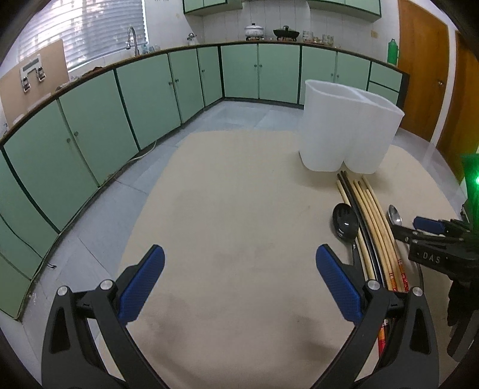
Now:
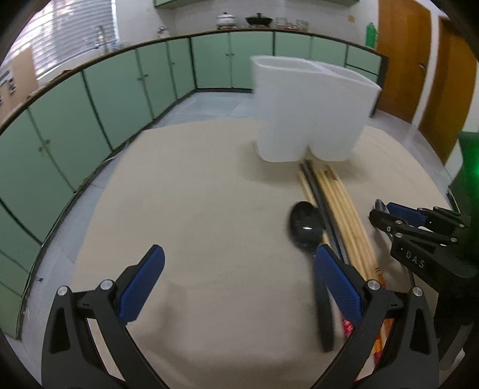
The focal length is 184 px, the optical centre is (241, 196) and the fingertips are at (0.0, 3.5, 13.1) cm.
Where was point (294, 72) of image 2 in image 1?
[339, 98]
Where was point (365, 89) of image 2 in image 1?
[393, 116]
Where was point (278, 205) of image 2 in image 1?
[323, 206]
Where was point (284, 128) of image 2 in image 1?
[329, 143]
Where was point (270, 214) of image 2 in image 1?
[317, 213]
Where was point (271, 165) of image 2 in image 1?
[314, 173]
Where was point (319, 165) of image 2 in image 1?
[354, 176]
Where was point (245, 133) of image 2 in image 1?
[288, 145]
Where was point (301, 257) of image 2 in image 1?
[343, 246]
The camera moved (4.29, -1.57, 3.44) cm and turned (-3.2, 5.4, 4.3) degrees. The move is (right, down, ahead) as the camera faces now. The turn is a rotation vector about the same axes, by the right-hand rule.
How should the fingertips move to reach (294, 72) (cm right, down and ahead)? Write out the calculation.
Same point in image 1: (339, 98)
Lens distortion: too large to triangulate
Depth ~ 13.2 cm
Right of the camera ~ 4.7 cm
Down from the camera ~ -11.0 cm
Offset = (right, down, depth) - fingertips = (4.7, -11.0, 13.2) - (0.0, 3.5, 13.1) = (4.7, -14.5, 0.1) cm
Would closing now pinch that exact spot? no
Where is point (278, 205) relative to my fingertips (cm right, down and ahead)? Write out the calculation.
Same point in image 1: (323, 206)
Lens distortion: too large to triangulate
Depth ~ 18.6 cm
Right of the camera = (x - centre x) * depth / focal length = (278 - 241) * 18.6 / 184 = 3.7 cm
Down from the camera = (y - centre y) * depth / focal length = (205 - 196) * 18.6 / 184 = 0.9 cm
Offset = (right, down, depth) - fingertips = (3.7, 0.9, 18.6) - (0.0, 3.5, 13.1) = (3.7, -2.6, 5.5) cm
Would closing now pinch that exact spot? no
